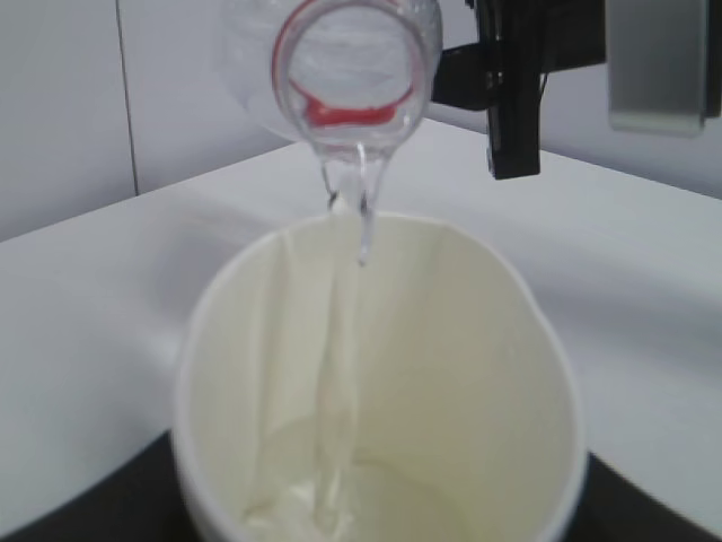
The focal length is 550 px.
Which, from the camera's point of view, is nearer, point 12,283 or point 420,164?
point 12,283

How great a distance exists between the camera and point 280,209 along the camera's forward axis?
42.0 cm

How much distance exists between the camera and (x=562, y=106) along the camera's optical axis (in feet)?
2.068

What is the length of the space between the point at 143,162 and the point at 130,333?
0.190 m

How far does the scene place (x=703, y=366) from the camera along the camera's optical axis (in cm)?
30.5

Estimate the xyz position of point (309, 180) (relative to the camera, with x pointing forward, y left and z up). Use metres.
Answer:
(0.479, 0.044, 0.062)

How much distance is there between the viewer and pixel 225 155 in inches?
19.55

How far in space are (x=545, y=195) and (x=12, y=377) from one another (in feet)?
1.416

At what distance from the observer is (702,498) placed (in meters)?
0.225

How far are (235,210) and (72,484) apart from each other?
23.9cm

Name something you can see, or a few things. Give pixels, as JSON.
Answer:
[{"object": "cup", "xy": [451, 373]}]

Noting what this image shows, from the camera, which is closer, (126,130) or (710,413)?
(710,413)

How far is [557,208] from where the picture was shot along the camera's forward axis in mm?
487

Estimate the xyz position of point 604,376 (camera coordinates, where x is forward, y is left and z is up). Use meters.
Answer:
(0.287, -0.125, -0.064)

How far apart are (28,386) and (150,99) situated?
241mm

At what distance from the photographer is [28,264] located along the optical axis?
31.9 centimetres

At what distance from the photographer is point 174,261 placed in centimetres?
33.8

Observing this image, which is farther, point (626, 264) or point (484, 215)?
point (484, 215)
